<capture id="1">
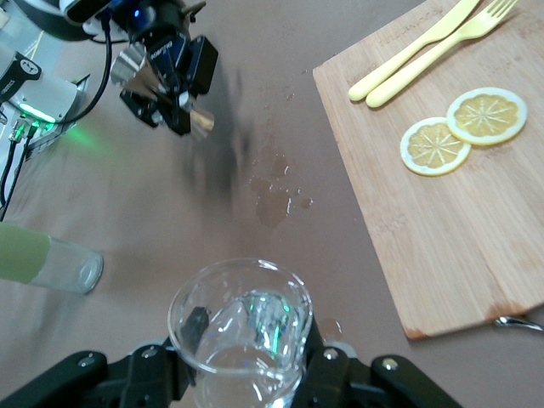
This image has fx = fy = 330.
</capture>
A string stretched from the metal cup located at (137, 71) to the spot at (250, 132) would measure 0.192 meters.
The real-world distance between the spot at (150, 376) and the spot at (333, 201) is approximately 0.271 meters.
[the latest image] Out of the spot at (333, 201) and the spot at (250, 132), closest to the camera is the spot at (333, 201).
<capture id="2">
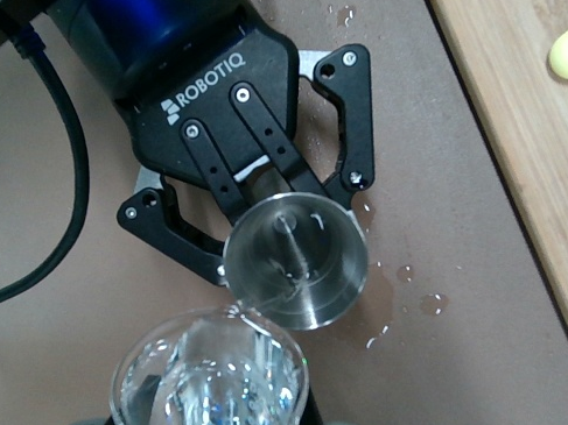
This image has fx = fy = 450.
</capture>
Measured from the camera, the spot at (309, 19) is 0.263 meters away.
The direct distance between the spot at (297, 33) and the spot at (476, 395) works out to 0.222 meters.
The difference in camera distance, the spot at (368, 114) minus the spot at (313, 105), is -0.100 meters.
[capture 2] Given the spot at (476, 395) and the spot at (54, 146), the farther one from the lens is the spot at (54, 146).
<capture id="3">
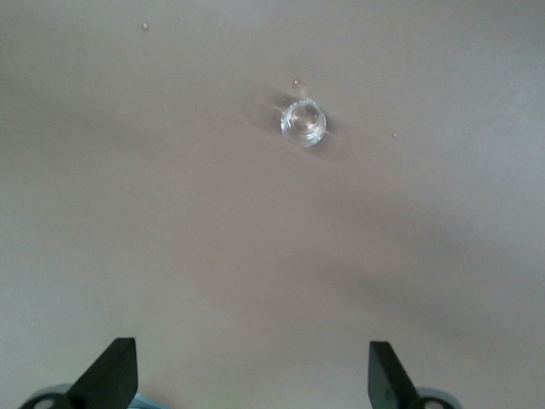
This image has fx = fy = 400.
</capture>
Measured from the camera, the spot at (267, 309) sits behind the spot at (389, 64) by 0.123 meters.
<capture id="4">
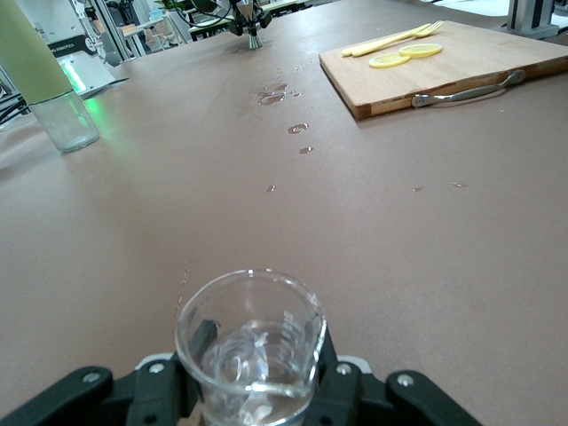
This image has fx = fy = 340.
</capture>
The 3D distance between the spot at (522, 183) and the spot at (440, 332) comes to 0.135 meters.
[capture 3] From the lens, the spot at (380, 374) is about 0.129 meters away.
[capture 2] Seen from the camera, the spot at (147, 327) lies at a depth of 0.289 meters.
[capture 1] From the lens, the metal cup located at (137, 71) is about 0.288 meters away.
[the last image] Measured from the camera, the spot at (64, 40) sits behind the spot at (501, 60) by 0.551 meters.
